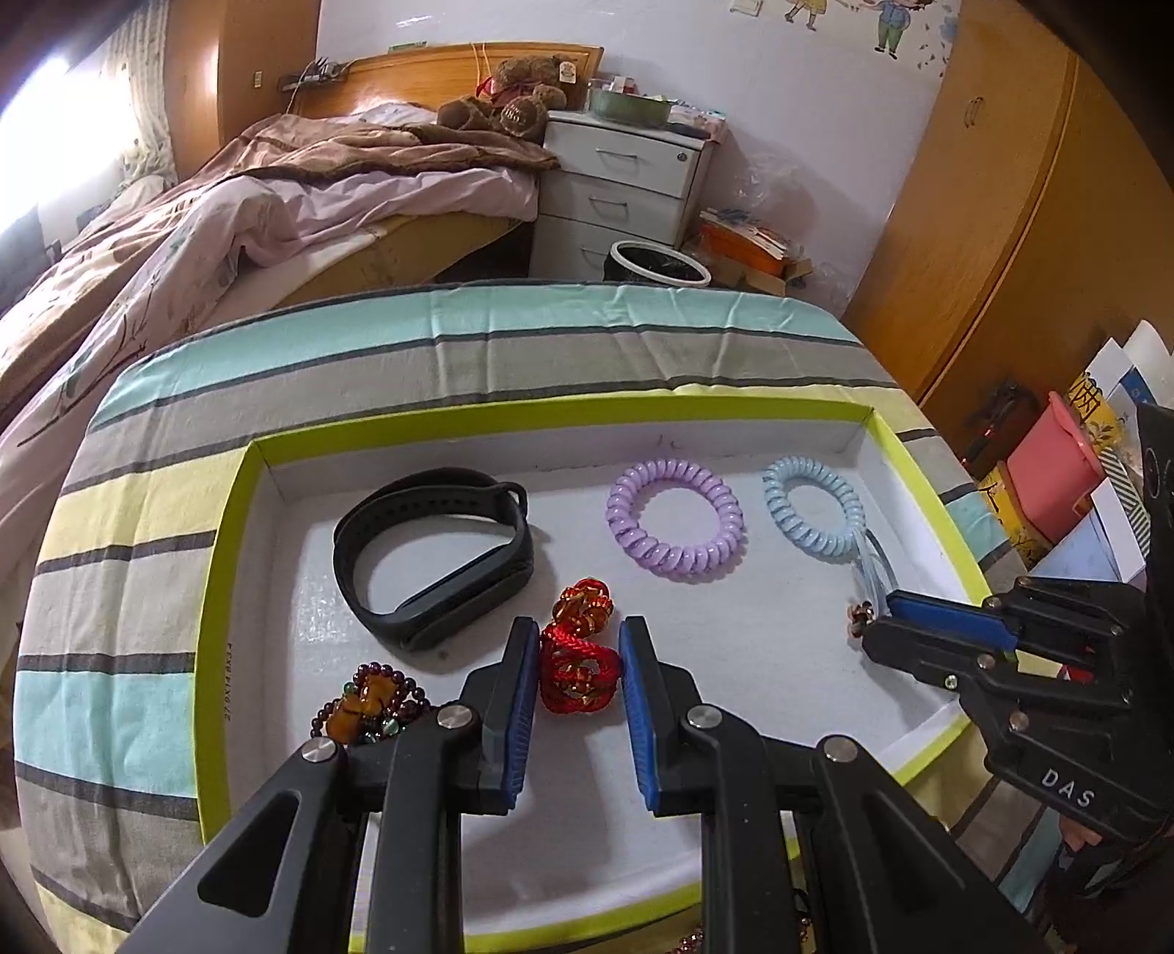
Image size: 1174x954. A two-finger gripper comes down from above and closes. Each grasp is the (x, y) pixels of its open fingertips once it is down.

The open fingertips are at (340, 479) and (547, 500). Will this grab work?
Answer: No

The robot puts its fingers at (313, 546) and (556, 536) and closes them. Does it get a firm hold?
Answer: Yes

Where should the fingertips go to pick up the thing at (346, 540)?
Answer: [[324, 608], [541, 506]]

